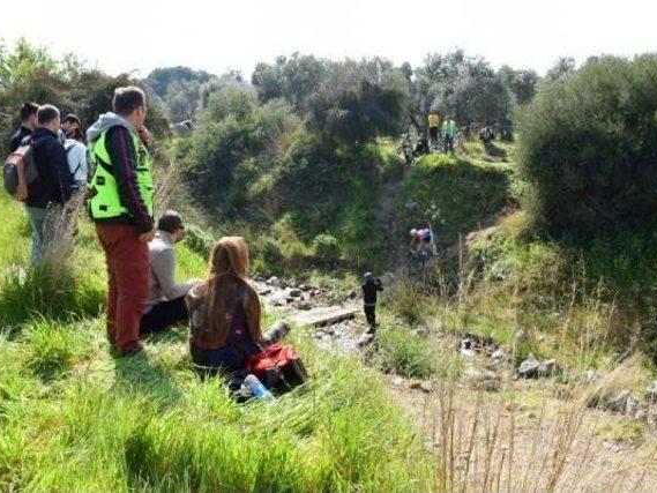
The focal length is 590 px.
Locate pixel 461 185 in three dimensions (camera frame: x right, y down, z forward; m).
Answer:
(4.15, -1.91, 18.50)

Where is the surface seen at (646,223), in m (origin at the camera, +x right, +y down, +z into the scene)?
(6.95, -0.51, 12.89)

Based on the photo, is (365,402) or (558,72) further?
(558,72)

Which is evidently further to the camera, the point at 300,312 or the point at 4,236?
the point at 300,312

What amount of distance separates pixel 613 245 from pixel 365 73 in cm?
1341

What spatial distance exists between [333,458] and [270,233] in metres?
17.6

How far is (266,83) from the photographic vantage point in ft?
134

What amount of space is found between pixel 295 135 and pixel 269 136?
148 centimetres

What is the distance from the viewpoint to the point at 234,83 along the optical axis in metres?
48.1

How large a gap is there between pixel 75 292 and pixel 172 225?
1089 millimetres

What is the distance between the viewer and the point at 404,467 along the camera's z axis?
2.72 meters

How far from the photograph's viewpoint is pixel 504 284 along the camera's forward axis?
42.1ft

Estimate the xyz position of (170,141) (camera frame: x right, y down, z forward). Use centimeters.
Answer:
(-528, -351, 1991)

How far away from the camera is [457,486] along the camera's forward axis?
223 centimetres

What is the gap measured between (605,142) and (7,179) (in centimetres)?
1185

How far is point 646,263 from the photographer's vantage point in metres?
12.0

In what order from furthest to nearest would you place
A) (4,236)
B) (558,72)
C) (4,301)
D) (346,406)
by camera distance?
(558,72)
(4,236)
(4,301)
(346,406)

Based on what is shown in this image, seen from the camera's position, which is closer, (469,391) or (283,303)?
(469,391)

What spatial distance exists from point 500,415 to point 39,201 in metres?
4.73

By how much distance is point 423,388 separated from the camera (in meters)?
6.45

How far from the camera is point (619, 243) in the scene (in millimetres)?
12729

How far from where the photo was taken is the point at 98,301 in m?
5.08

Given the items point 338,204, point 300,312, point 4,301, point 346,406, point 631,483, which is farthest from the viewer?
point 338,204
